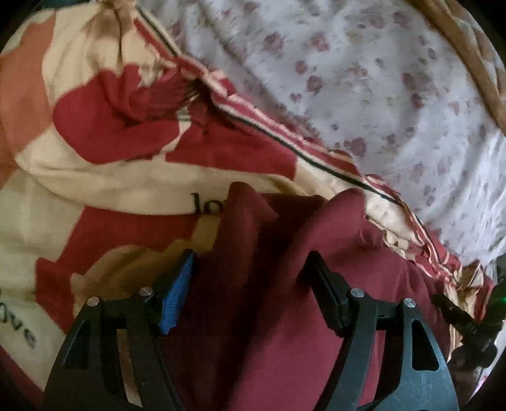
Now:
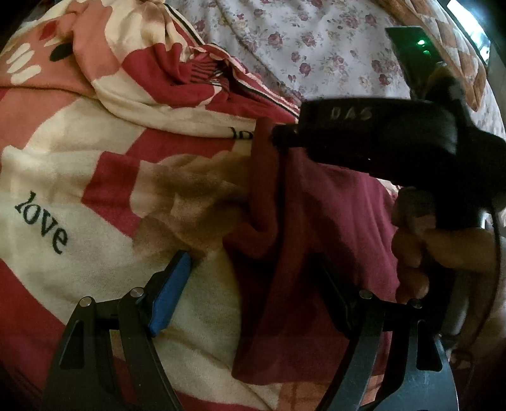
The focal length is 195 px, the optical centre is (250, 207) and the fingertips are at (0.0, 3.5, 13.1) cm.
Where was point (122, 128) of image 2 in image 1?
[56, 210]
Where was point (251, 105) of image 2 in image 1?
[233, 146]
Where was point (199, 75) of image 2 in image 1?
[161, 106]
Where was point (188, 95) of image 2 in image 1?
[141, 143]
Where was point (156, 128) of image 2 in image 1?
[97, 206]
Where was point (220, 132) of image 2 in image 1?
[179, 206]
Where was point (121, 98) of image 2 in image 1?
[50, 171]
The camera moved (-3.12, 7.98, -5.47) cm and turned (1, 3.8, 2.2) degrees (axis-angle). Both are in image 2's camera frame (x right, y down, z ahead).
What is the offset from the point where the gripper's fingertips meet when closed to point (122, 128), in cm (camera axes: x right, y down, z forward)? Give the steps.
In image 1: (56, 210)
Lens distortion: too large to triangulate
Estimated depth ≈ 13.6 cm
Right of the camera ≈ -11.4 cm
Down from the camera ≈ -7.0 cm
From the fingertips = (right, down, depth) - fingertips = (-11.4, -7.0, 13.6) - (0.0, 3.5, 13.1) = (-11.4, -10.5, 0.5) cm
Between the fingers? no
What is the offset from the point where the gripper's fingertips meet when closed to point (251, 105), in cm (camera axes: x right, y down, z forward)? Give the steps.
In image 1: (233, 146)
Lens distortion: too large to triangulate
Estimated depth ≈ 23.3 cm
Right of the camera ≈ 0.1 cm
Down from the camera ≈ -13.4 cm
From the fingertips = (right, down, depth) - fingertips = (0.1, -13.4, 23.3) - (0.0, 3.5, 13.1) = (0.1, -16.9, 10.2) cm
Between the fingers? no
